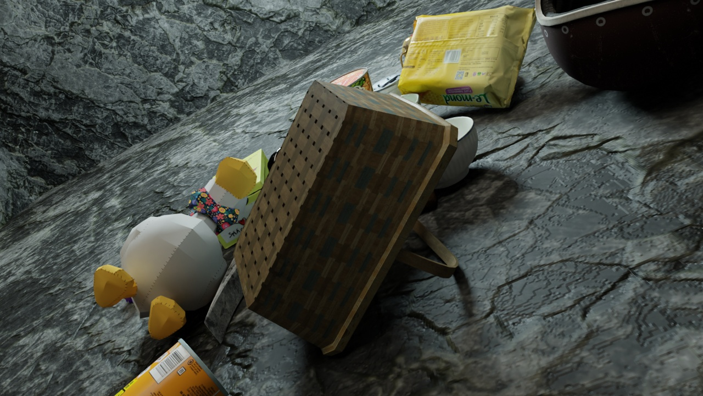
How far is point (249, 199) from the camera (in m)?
0.895
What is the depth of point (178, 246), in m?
0.640
